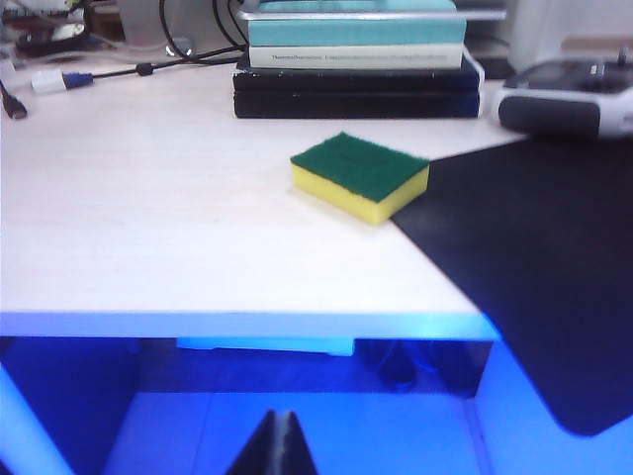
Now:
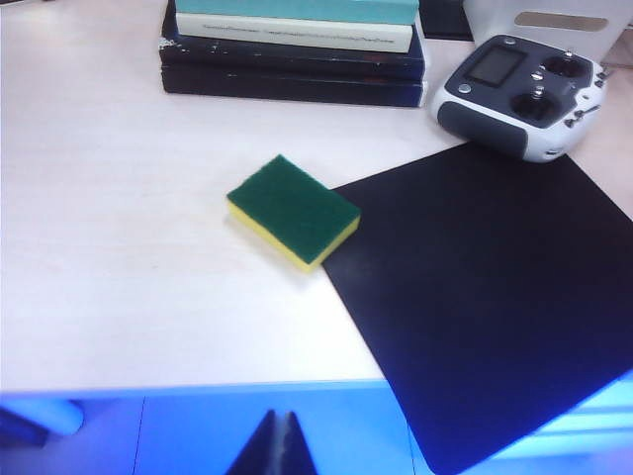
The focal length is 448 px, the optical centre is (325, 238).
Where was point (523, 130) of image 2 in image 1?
[593, 103]
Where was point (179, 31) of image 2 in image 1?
[251, 64]
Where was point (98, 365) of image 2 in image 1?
[147, 295]
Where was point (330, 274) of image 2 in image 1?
[402, 226]
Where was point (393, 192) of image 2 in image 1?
[462, 168]
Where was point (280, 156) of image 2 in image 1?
[343, 133]
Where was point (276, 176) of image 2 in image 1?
[339, 144]
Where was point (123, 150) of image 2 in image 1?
[195, 150]
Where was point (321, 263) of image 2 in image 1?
[391, 217]
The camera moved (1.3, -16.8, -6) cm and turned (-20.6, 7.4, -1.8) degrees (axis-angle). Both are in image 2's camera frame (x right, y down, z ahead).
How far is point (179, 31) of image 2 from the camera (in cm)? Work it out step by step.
Same point in image 1: (251, 64)
Lens distortion: small
With the camera's turn undone = (251, 64) rotated by (20.6, -7.4, 1.8) degrees = (172, -179)
Shift in y = -179 - 31 = -210 px
Pixels from centre = -179 - 238 = -417 px
Depth = (focal length * move down - pixels from centre * move ahead) / shift = (448 * (-16.8) - (-417) * (-6)) / (-210) = (-7526.4 - 2502) / (-210) = -10028.4 / (-210) = 47.8 cm
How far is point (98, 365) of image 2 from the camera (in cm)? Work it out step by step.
Same point in image 1: (147, 295)
Lens distortion: small
With the camera's turn undone = (147, 295) rotated by (20.6, -7.4, 1.8) degrees = (71, 123)
Shift in y = 123 - 365 = -242 px
Pixels from centre = 123 - 238 = -115 px
Depth = (focal length * move down - pixels from centre * move ahead) / shift = (448 * (-16.8) - (-115) * (-6)) / (-242) = (-7526.4 - 690) / (-242) = -8216.4 / (-242) = 34.0 cm
